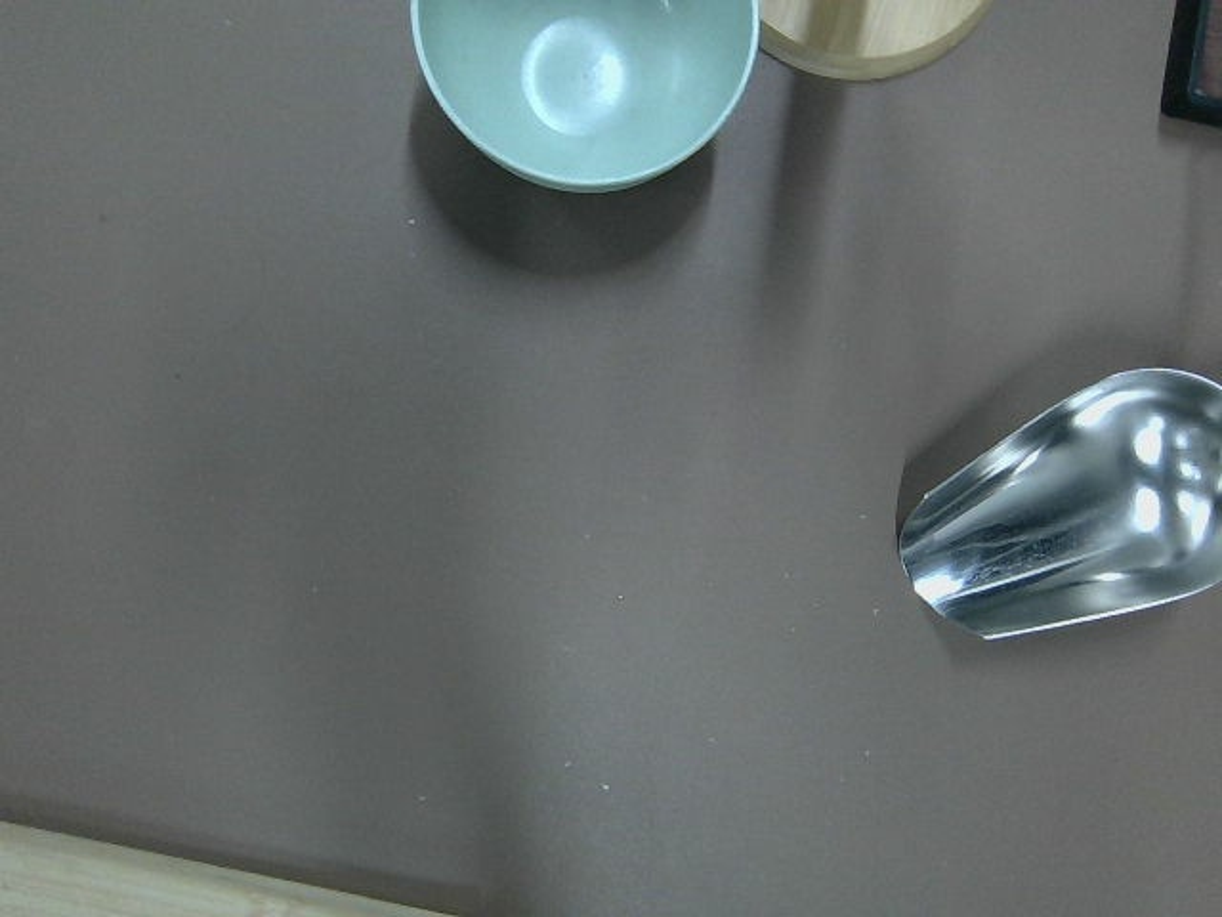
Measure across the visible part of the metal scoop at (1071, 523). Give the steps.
Real size: about 9.2 cm
Endpoints: (1048, 411), (1090, 617)
Size in pixels = sqrt((1090 - 1048)^2 + (617 - 411)^2) = 210 px
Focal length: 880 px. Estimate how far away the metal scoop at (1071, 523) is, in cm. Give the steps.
Distance = focal length * real size / size in pixels = 880 * 9.2 / 210 = 38.6 cm
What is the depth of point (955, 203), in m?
0.41
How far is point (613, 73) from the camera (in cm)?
39.0
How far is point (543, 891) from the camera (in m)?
0.39
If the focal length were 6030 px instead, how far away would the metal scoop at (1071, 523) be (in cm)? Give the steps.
Distance = focal length * real size / size in pixels = 6030 * 9.2 / 210 = 264.2 cm
